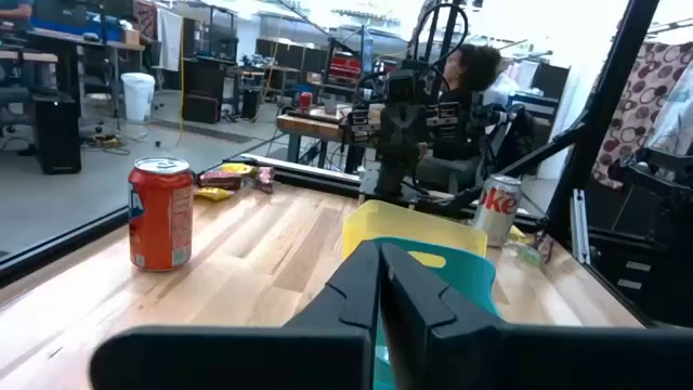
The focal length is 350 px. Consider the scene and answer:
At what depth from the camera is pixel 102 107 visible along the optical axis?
485.3 cm

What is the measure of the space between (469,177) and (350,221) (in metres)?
1.860

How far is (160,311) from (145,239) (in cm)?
8.4

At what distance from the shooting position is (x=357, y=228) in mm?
502

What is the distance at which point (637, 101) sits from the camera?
2.817 metres

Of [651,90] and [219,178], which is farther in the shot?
[651,90]

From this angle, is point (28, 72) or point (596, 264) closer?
point (596, 264)

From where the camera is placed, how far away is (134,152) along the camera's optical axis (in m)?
3.647

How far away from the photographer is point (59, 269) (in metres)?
0.378

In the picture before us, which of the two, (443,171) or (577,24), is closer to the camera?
(443,171)

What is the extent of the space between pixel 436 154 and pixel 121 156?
3.154m

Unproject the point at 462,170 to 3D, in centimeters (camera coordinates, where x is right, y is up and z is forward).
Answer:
(70.6, 16.9, 216.8)

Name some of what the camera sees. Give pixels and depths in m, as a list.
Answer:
- white bin [138,94]: 4.674 m

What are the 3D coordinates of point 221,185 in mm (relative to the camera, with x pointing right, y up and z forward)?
(-242, 23, 667)

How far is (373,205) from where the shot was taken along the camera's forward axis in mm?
559

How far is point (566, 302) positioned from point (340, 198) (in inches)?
17.45

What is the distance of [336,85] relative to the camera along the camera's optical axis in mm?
3257

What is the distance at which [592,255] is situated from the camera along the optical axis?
72.6cm
